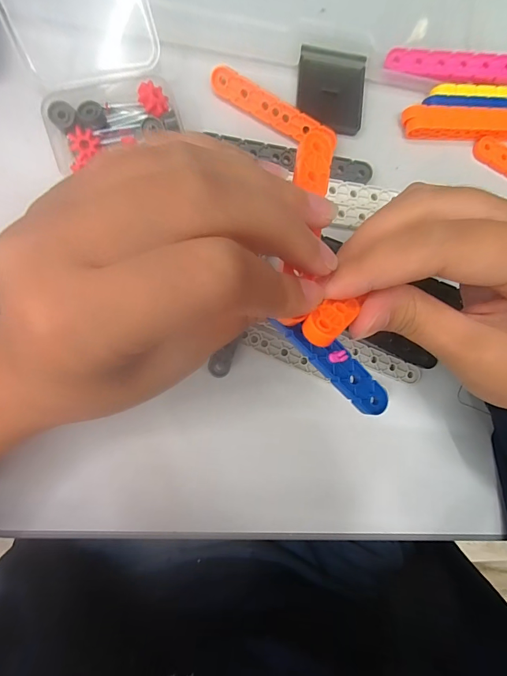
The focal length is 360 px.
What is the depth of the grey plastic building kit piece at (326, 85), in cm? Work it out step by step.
Opposite edges: (335, 50), (335, 133)
True span ≈ 4.7 cm
Span in pixels = 133 - 50 = 83 px
Depth = focal length × true span / span in pixels = 360 × 4.7 / 83 = 20.4 cm
